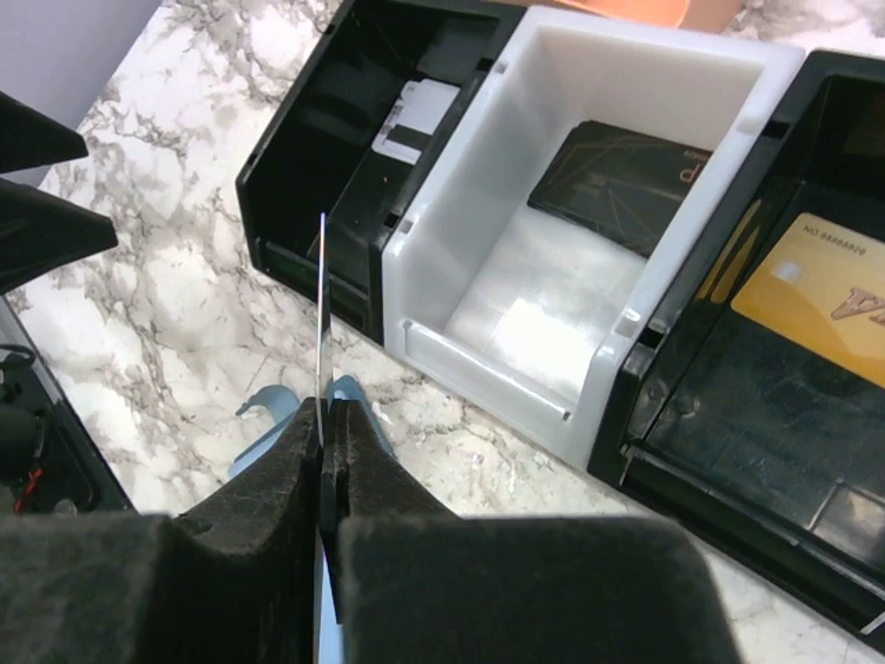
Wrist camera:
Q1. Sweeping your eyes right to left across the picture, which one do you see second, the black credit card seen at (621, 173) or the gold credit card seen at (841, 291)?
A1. The black credit card

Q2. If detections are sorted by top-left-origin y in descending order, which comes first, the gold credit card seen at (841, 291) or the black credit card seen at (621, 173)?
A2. The gold credit card

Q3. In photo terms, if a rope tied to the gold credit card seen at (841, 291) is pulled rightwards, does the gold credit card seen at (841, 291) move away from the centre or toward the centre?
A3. Away from the centre

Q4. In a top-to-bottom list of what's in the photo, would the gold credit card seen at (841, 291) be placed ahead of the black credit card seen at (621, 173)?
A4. No

